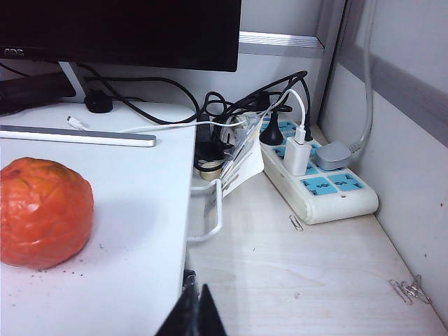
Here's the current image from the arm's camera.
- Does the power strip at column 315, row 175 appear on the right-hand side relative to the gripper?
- yes
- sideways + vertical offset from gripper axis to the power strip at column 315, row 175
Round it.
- Right 12cm, down 14cm.
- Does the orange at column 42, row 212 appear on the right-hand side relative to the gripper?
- no
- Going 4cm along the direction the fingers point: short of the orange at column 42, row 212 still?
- yes
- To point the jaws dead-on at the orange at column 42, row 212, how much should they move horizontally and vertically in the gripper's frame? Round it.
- Left 11cm, down 5cm.
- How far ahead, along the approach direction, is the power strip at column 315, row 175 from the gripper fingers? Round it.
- Approximately 29cm.
